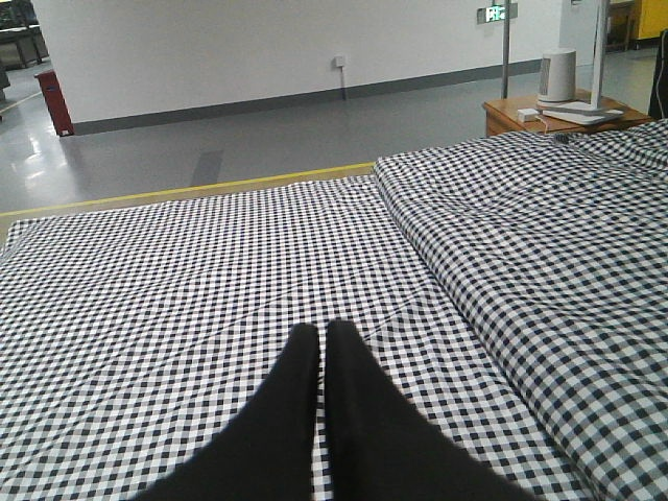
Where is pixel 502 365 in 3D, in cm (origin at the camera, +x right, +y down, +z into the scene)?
(24.7, 18.7, 70.8)

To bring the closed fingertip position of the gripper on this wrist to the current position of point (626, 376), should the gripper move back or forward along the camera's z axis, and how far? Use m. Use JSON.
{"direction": "forward", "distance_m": 0.461}

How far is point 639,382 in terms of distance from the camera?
571 mm

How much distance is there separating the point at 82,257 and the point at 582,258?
1.07 metres

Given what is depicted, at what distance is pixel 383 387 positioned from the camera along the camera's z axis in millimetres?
88

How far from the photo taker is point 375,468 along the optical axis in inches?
2.51

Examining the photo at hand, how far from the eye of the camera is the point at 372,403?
82mm

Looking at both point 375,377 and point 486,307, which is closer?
point 375,377

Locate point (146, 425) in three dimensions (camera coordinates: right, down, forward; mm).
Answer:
(-240, 272, 718)

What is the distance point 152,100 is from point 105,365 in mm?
4247

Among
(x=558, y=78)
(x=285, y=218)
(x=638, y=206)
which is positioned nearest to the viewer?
(x=638, y=206)

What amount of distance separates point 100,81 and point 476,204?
4.31 metres

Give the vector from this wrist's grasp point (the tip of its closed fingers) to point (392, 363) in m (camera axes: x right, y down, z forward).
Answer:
(0.107, 0.171, 0.650)

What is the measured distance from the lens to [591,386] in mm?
584

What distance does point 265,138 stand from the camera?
3.95 m

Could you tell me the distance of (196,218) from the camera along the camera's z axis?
1390 millimetres

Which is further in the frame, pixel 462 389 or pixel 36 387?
pixel 36 387

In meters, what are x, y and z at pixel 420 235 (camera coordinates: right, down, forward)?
(0.201, 0.014, 1.045)

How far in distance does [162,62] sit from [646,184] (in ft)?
14.11

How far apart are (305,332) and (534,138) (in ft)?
4.47

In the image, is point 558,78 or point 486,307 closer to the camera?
point 486,307

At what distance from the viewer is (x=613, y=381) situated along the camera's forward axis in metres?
0.58

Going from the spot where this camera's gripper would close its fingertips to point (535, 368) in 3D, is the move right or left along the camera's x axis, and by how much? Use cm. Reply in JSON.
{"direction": "right", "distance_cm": 26.8}

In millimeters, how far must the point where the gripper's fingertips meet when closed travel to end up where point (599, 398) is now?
563

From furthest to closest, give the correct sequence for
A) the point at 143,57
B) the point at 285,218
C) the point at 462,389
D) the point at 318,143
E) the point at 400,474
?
1. the point at 143,57
2. the point at 318,143
3. the point at 285,218
4. the point at 462,389
5. the point at 400,474

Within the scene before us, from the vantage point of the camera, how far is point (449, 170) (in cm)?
128.3

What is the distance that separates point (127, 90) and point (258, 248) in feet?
13.14
